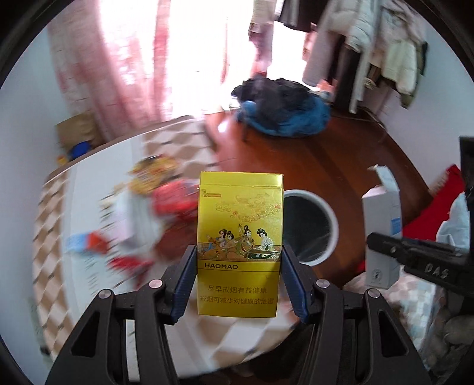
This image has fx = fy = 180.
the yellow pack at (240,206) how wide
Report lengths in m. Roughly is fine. It's about 0.05 meters across.
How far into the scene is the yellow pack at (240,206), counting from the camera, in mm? The depth is 112 millimeters.
